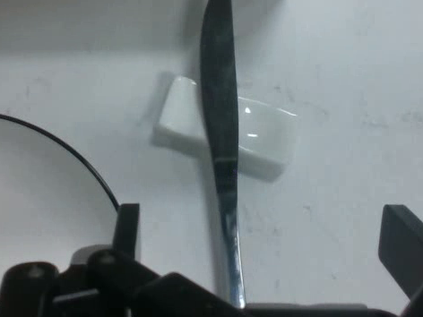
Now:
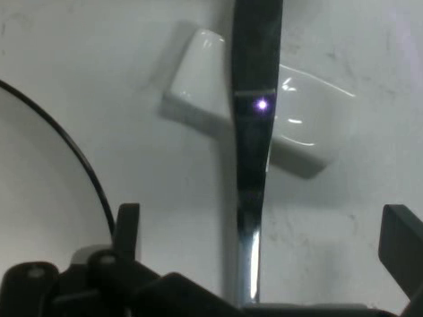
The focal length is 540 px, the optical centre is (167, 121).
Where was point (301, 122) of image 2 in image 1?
[257, 136]
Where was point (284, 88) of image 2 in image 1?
[243, 113]
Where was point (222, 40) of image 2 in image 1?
[194, 83]
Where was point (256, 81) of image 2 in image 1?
[222, 111]
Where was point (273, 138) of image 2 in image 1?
[240, 152]
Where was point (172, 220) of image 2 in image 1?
[169, 225]
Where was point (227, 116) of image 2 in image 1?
[203, 139]
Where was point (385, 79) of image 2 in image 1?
[320, 102]
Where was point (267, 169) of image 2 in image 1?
[238, 177]
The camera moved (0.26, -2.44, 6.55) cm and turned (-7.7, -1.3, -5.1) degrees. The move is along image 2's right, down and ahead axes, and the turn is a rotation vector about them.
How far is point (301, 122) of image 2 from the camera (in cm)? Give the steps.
Match in image 1: (257, 136)
Lens distortion: small
Without the rotation = (257, 136) rotated by (7.7, 1.3, 5.1) degrees = (272, 72)
Shift in y = 72 - 122 = -50 px
Pixels from centre = 72 - 121 = -49 px
Depth = (focal length * move down - pixels from centre * move ahead) / shift = (540 * (-2.44) - (-49) * 6.55) / (-50) = (-1317.6 - (-320.95)) / (-50) = -996.65 / (-50) = 19.9 cm
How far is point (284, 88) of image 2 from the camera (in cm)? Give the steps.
Match in image 1: (243, 113)
Lens distortion: small
Without the rotation = (243, 113) rotated by (7.7, 1.3, 5.1) degrees = (260, 47)
Shift in y = 47 - 88 = -41 px
Pixels from centre = 47 - 121 = -74 px
Depth = (focal length * move down - pixels from centre * move ahead) / shift = (540 * (-2.44) - (-74) * 6.55) / (-41) = (-1317.6 - (-484.7)) / (-41) = -832.9 / (-41) = 20.3 cm
